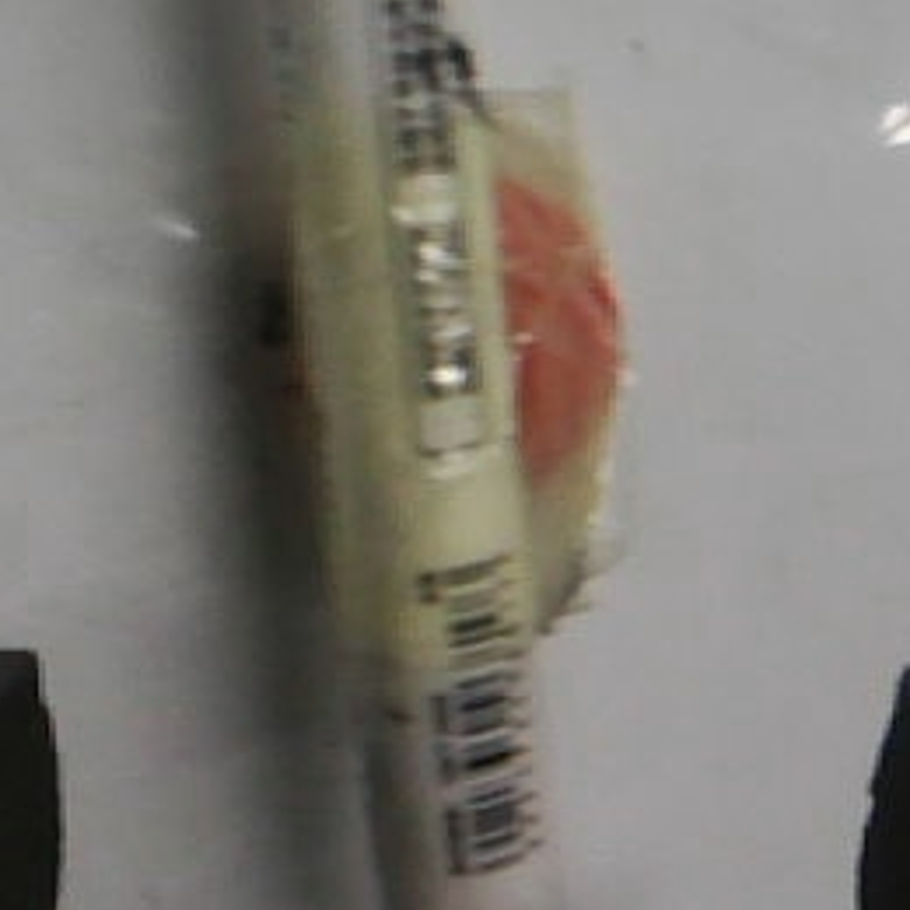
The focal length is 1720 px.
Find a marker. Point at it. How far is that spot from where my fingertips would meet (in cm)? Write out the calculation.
Where the fingertips would meet: pixel (471, 781), depth ≈ 11.6 cm
Marker: pixel (393, 211), depth ≈ 12.9 cm
Forward = object depth - fingertip depth = 12.9 - 11.6 = 1.3 cm
Right of the fingertips ≈ -0.6 cm
Down from the fingertips ≈ -3.9 cm
Total distance = √(forward² + right² + down²) = √(1.3² + (-0.6)² + (-3.9)²) = 4.2 cm
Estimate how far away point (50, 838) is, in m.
0.11
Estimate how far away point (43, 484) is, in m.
0.14
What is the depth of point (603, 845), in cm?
16.6
